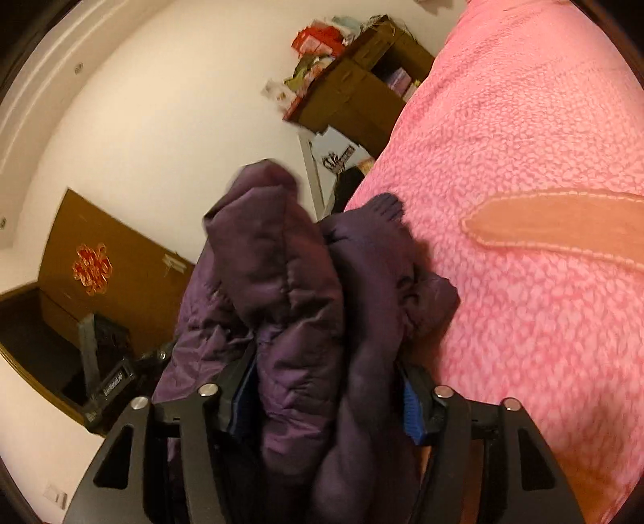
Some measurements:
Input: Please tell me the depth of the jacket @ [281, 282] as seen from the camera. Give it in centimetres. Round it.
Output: About 8 cm
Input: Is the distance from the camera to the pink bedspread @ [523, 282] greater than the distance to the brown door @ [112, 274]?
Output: Nope
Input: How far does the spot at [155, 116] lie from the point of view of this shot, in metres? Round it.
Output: About 1.09 m
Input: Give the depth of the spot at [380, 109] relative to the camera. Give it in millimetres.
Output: About 1143 mm
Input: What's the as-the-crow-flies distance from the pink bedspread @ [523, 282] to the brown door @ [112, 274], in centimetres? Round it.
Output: About 162 cm
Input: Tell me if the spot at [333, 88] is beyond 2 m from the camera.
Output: Nope
